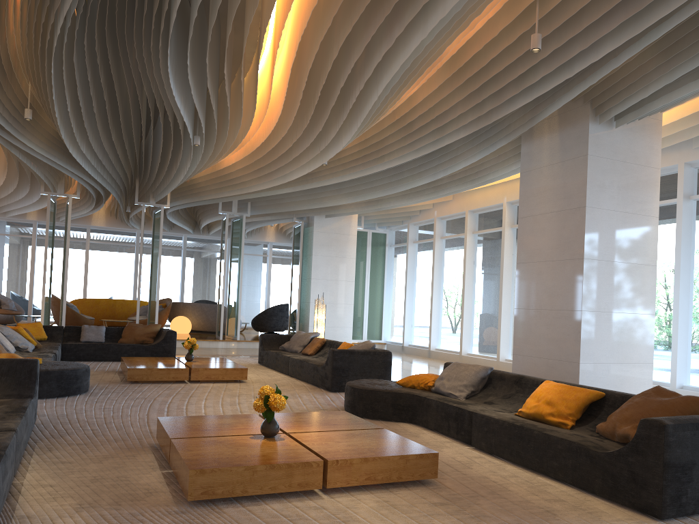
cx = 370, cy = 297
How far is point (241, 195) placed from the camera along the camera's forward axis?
44.9 feet

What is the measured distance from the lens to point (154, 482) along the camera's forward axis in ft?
12.4

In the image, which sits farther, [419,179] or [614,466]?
[419,179]

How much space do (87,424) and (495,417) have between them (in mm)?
3560

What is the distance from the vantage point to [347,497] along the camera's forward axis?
144 inches

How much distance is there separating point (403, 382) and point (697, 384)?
4883 millimetres

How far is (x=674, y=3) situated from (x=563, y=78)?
1509 mm

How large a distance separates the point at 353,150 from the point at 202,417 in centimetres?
665

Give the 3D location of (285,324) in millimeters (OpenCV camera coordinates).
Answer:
(-2711, 879, 19353)

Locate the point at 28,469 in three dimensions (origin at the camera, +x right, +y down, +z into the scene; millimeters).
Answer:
(-2214, 1119, 3918)

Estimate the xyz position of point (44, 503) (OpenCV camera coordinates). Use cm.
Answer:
(-178, 113, 331)

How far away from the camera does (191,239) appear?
22041 mm

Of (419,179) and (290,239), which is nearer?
(419,179)

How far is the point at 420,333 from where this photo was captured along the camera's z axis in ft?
52.1

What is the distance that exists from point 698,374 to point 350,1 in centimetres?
694

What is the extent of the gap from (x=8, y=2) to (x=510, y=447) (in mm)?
6798

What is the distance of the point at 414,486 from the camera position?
13.0ft

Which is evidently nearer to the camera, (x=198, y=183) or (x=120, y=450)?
(x=120, y=450)

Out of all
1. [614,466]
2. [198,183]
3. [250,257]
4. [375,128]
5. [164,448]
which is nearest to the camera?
[614,466]

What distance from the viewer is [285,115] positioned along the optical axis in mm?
9516

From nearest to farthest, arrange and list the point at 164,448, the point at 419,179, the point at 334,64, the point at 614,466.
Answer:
the point at 614,466 < the point at 164,448 < the point at 334,64 < the point at 419,179

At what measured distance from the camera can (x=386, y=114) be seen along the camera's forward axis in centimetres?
859

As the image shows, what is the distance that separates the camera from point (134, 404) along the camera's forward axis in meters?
6.47
